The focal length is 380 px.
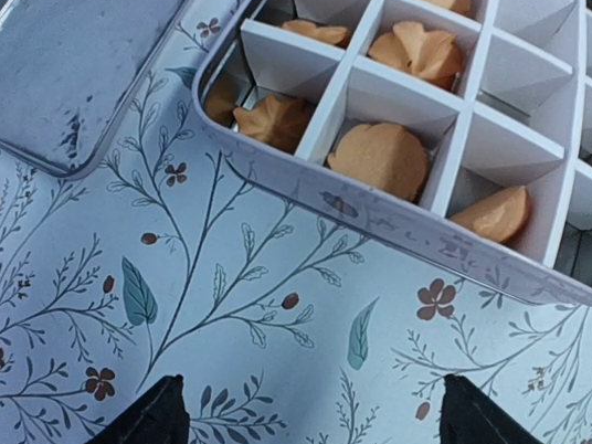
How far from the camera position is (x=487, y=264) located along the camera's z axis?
0.12 metres

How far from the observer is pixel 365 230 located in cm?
16.0

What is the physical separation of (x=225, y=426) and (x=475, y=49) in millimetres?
191

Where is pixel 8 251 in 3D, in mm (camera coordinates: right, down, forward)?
(-163, 18, 170)

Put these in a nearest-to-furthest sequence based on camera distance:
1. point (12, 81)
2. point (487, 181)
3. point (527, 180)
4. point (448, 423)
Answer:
point (448, 423)
point (527, 180)
point (487, 181)
point (12, 81)

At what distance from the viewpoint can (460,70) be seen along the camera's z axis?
0.14m

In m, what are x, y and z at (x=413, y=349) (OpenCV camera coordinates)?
(0.051, 0.056, 0.152)

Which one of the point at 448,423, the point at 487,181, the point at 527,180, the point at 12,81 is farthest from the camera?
the point at 12,81

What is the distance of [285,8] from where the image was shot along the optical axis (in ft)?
0.50

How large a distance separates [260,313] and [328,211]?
0.05 metres

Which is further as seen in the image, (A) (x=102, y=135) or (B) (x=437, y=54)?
(A) (x=102, y=135)

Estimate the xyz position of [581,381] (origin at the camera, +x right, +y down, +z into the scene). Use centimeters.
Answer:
(14.5, 8.4, 14.2)

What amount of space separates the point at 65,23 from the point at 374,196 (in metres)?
0.23

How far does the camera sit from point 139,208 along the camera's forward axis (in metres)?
0.17

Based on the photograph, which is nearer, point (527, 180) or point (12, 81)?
point (527, 180)

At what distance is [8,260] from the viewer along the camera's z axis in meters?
0.17

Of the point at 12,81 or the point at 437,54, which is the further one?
the point at 12,81

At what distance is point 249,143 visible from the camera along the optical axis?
113mm

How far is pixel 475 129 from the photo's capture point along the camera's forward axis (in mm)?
127

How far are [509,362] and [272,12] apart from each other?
19.3 cm

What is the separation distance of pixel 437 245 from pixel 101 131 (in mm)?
171

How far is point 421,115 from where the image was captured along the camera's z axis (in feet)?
0.44

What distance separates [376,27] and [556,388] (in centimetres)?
18.9
